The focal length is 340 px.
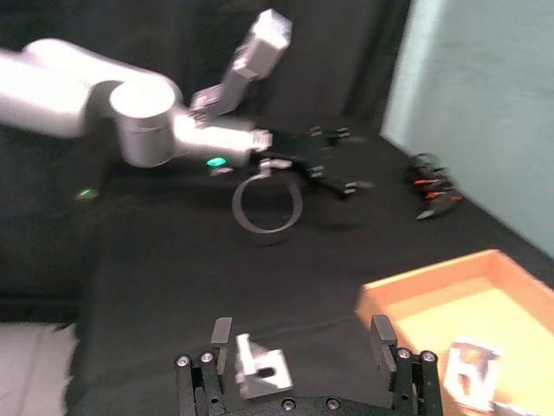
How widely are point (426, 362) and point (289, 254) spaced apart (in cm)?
30.1

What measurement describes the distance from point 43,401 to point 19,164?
2.126ft

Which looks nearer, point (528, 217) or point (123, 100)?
point (123, 100)

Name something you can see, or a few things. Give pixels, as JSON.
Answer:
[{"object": "angle iron", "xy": [259, 367]}]

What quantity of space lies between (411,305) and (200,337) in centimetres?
23.2

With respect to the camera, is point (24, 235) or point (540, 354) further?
point (24, 235)

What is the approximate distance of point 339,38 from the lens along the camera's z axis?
2.787 feet

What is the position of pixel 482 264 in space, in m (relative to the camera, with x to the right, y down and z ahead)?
(0.257, 0.070, 0.421)

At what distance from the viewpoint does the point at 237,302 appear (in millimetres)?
358

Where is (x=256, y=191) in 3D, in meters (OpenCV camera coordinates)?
(-0.030, -0.026, 0.532)

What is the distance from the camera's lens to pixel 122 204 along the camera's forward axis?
47.1 cm

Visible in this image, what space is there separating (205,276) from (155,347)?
9.5 cm

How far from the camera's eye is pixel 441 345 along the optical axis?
0.34 meters

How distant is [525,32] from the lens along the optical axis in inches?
29.92

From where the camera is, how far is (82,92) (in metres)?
0.35

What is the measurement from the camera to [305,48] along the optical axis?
2.768 ft

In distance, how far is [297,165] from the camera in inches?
15.78

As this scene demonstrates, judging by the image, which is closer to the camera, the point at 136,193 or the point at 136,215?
the point at 136,215
